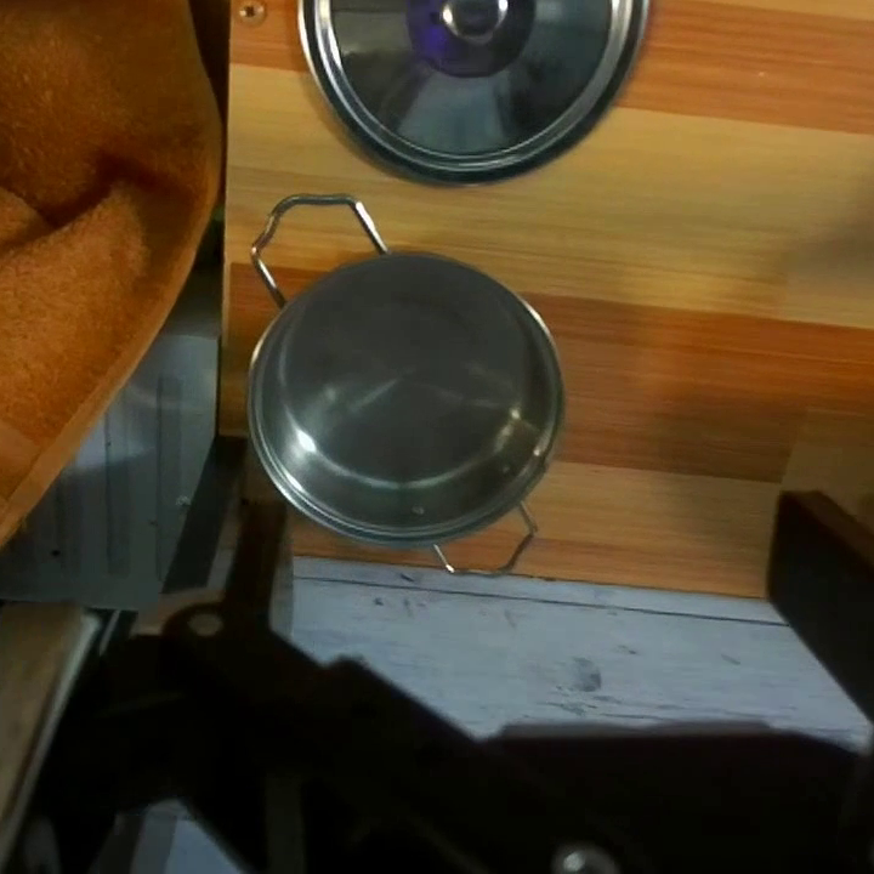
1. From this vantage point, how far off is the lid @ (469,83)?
25.8 cm
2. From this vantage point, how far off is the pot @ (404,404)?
30.0 cm
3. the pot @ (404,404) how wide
10.2 cm
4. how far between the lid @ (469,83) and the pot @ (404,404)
10.3 cm
